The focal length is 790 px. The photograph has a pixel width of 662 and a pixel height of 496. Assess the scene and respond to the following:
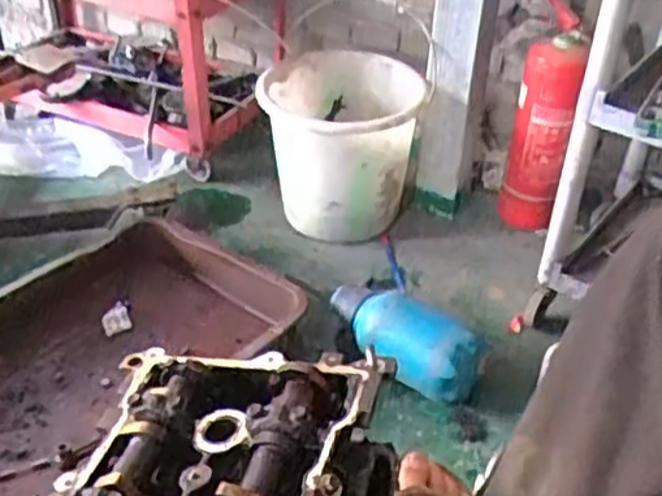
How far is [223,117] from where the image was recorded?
75.55 inches

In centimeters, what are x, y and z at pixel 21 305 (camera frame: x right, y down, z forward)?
(-55.8, 10.4, 143.1)

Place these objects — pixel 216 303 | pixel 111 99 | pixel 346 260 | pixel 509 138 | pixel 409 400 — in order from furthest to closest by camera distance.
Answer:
pixel 509 138 > pixel 111 99 > pixel 346 260 > pixel 216 303 > pixel 409 400

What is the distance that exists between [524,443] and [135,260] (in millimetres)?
1143

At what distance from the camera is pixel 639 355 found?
43.0 cm

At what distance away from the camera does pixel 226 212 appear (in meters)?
1.871

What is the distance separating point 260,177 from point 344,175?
499 millimetres

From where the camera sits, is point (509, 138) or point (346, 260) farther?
point (509, 138)

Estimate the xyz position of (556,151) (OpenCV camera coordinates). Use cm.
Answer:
(52.9, -22.8, 183.9)

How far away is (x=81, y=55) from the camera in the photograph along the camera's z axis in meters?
2.031

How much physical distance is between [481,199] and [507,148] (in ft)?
0.568

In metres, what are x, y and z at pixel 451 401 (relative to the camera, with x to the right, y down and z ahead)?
(0.206, 0.263, 1.337)

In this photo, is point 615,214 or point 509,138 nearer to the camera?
point 615,214

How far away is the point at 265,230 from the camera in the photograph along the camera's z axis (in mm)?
1749

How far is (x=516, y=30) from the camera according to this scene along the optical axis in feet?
6.568

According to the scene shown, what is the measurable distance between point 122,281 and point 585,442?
3.922 ft

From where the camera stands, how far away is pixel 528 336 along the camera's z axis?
1529 millimetres

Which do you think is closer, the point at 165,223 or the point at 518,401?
the point at 518,401

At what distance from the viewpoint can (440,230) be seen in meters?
1.863

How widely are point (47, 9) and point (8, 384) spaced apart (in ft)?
4.127

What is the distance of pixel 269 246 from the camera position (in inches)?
68.79

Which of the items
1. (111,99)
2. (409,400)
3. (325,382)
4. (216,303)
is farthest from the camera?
(111,99)

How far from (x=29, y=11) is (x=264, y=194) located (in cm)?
92.7
